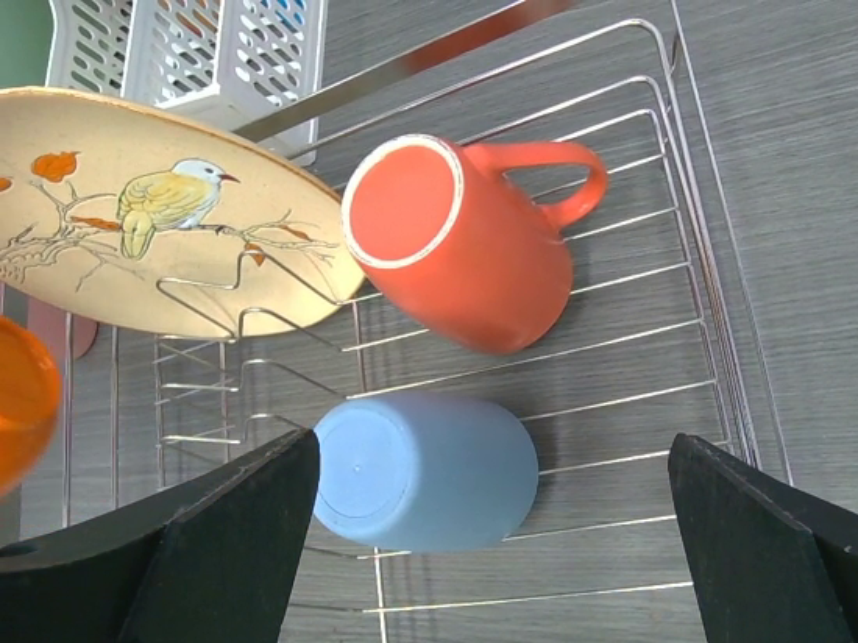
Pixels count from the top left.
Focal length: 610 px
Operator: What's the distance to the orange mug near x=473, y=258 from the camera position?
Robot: The orange mug near x=473, y=258 sits about 24.2cm away.
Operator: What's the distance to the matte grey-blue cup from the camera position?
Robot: The matte grey-blue cup sits about 22.1cm away.
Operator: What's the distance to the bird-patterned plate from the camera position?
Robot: The bird-patterned plate sits about 31.0cm away.
